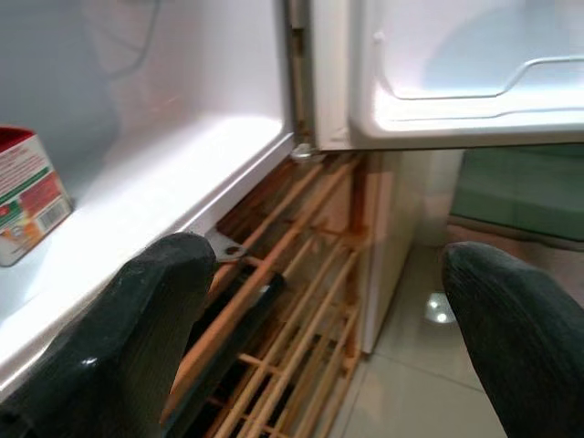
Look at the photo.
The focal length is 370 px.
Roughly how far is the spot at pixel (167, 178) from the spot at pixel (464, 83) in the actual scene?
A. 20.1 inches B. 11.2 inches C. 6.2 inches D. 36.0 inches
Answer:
B. 11.2 inches
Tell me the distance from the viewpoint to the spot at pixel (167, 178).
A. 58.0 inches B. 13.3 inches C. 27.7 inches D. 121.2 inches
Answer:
B. 13.3 inches
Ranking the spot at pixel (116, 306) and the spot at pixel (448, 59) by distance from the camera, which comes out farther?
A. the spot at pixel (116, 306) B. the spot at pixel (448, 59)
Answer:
B. the spot at pixel (448, 59)
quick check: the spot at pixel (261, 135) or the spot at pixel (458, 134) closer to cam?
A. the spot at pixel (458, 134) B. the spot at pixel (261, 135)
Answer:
A. the spot at pixel (458, 134)
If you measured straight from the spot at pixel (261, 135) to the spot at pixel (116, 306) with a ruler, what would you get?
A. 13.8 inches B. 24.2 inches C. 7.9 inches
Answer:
A. 13.8 inches
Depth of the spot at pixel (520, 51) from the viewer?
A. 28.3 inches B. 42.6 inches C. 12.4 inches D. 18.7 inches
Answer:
C. 12.4 inches
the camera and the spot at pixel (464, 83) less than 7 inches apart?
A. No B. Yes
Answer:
A. No
